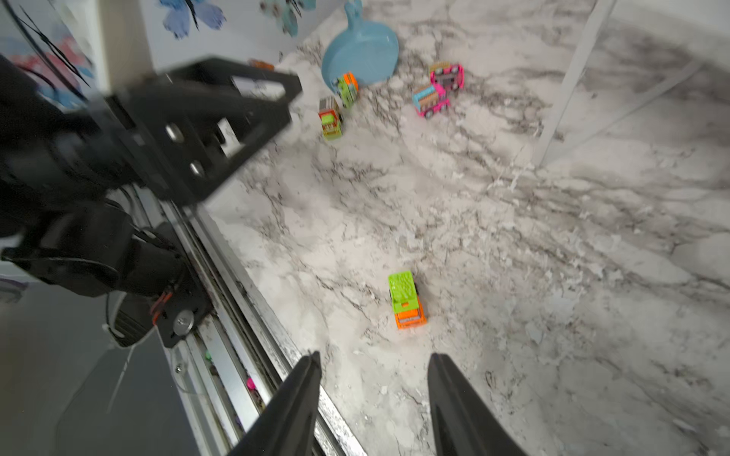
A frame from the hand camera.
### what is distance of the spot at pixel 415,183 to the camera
33 centimetres

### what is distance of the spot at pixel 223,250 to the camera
38 centimetres

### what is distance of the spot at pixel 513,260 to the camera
26 centimetres

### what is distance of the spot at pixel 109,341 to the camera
36 centimetres

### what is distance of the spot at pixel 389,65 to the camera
44 centimetres

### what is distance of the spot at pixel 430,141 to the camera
36 centimetres

